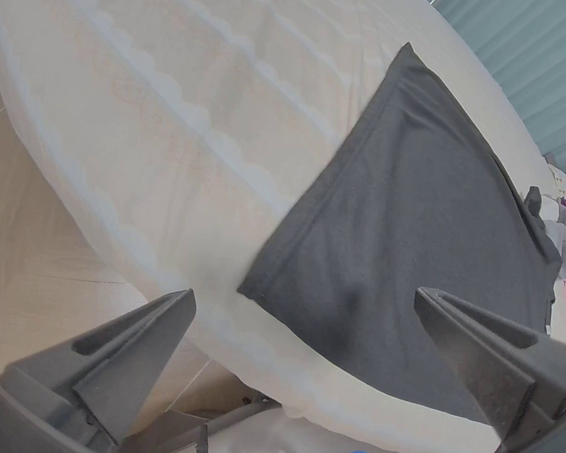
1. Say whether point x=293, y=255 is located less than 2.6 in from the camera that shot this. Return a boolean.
false
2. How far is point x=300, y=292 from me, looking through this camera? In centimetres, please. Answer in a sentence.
The camera is separated from point x=300, y=292 by 13.7 cm.
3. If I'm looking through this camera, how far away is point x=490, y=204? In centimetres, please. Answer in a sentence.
Seen from the camera, point x=490, y=204 lies at a depth of 27.1 cm.
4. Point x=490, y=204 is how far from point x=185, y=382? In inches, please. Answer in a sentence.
The Euclidean distance from point x=185, y=382 to point x=490, y=204 measures 25.8 in.
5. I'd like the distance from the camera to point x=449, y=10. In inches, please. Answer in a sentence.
From where the picture was taken, point x=449, y=10 is about 32.6 in away.
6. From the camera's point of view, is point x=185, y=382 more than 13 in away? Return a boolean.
true
